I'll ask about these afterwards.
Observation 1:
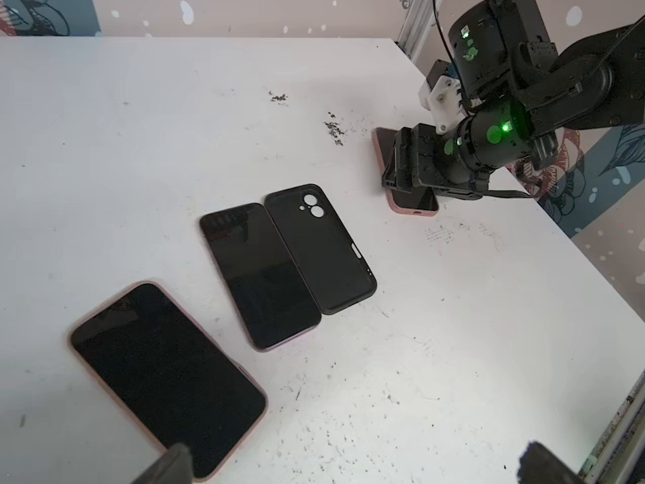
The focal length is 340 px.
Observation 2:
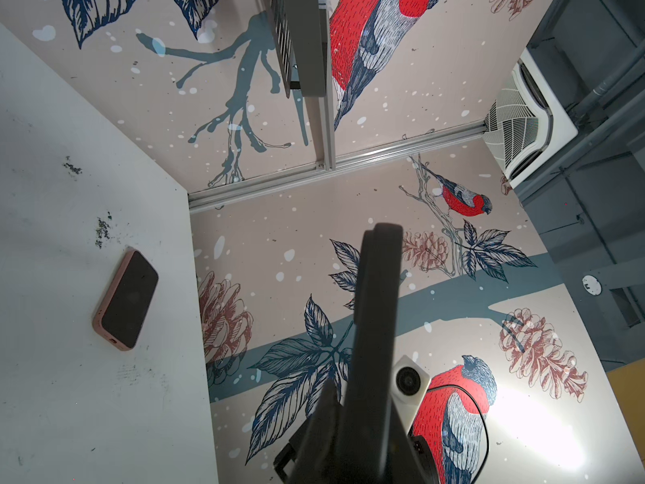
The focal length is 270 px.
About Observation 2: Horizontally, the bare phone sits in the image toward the left.
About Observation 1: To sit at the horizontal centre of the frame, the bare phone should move right.
